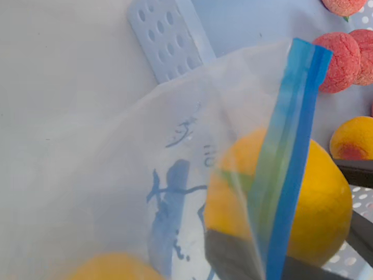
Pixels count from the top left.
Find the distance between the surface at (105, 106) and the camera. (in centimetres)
That's 25.5 cm.
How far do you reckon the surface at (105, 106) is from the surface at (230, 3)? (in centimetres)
Estimated: 14.8 cm.
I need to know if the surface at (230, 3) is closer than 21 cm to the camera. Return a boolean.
False
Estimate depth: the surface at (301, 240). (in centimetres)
The camera is 14.0 cm from the surface at (301, 240).
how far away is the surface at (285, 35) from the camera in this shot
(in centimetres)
Depth: 34.9 cm.
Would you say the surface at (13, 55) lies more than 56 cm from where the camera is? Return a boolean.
False
